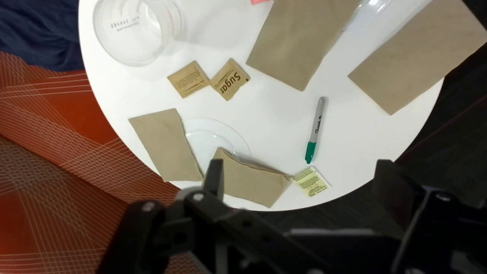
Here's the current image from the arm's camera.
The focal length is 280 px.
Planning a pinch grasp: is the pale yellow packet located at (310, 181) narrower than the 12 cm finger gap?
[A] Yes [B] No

A

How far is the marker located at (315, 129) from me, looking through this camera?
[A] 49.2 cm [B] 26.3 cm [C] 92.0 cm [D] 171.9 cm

A

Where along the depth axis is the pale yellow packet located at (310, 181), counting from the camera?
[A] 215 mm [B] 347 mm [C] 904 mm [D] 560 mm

D

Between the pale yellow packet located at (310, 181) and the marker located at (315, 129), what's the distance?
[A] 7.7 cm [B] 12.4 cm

B

